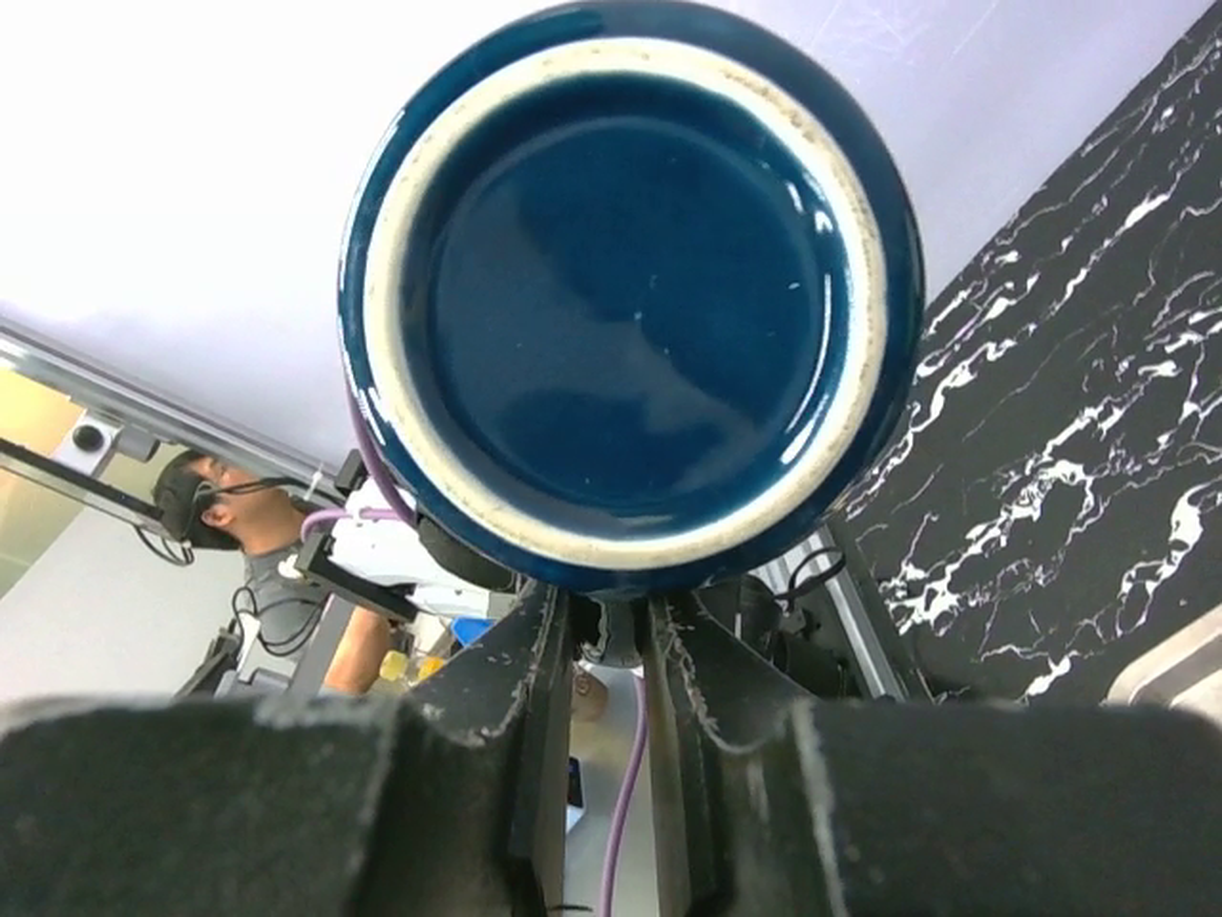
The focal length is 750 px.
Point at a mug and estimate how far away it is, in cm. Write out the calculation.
Pixel: (634, 281)
Edge pixels: (434, 517), (824, 71)
Size in pixels = √((824 − 434)² + (517 − 71)²) = 592 px
True size ≈ 8.0 cm
Distance = focal length × true size ÷ size in pixels = 750 × 8.0 ÷ 592 = 10.1 cm
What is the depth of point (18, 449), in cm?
58.5
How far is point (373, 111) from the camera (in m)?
0.58
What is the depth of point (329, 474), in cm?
75.9
